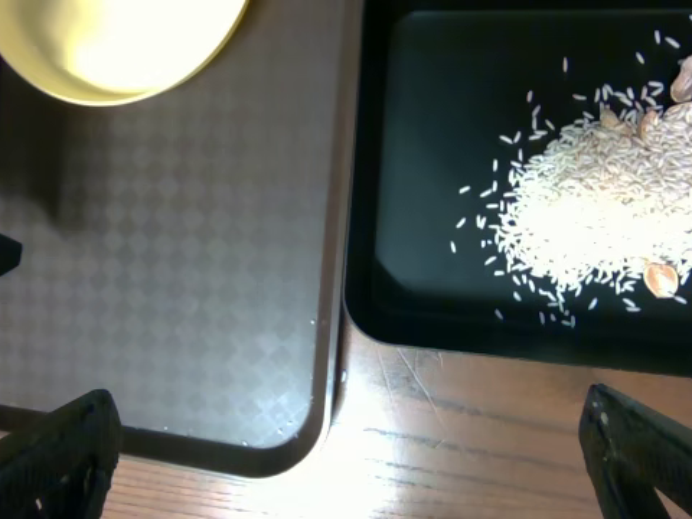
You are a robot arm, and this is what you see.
What is the Euclidean distance from the gripper fingertips to the round yellow plate at column 103, row 51? No need to be exact. Don't use digits.

Twenty-nine centimetres.

how far till the fingertips are even with the black tray at column 457, row 55
No need to be exact. Don't use digits.

Twenty centimetres.

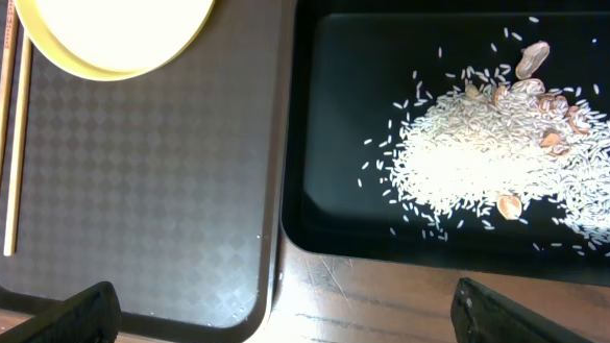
What is the Euclidean distance from the gripper fingertips to the black tray at column 366, row 41? No need to be exact. Don't use digits.

Twenty-three centimetres.

how far till the fingertips are even with the round yellow plate at column 108, row 40
No need to be exact. Don't use digits.

Twenty-four centimetres.

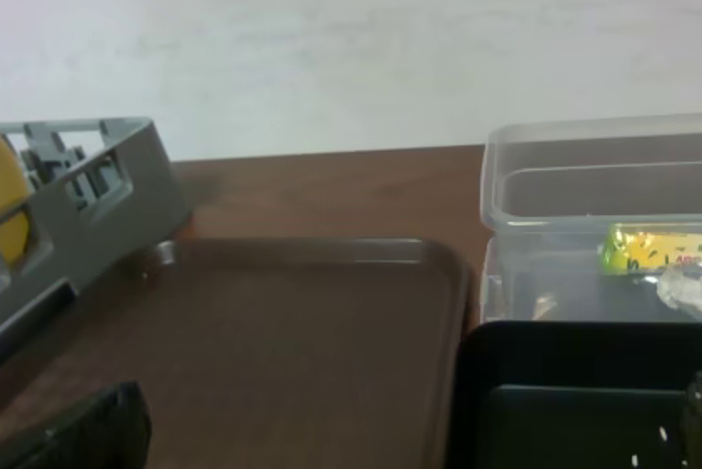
What is the Euclidean distance from the gripper fingertips to the black tray at column 569, row 386? No need to be exact. Don't use digits.

Twenty-three centimetres.

how far till the fingertips are even with the brown tray at column 284, row 337
No need to be exact. Don't use digits.

Twenty-three centimetres.

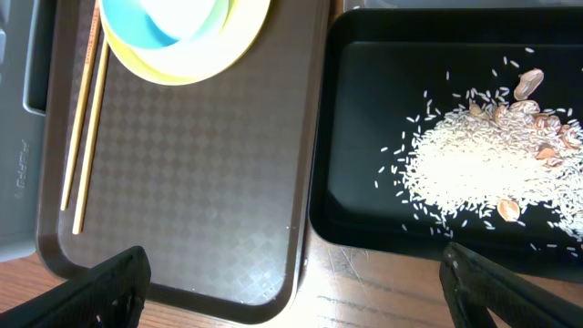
What is the Euclidean distance from the gripper fingertips to the black tray at column 393, row 48? No need to be exact. Don't use digits.

Twenty-four centimetres.

how far till the fingertips are even with the brown tray at column 201, row 174
No need to be exact. Don't use digits.

Twenty centimetres.

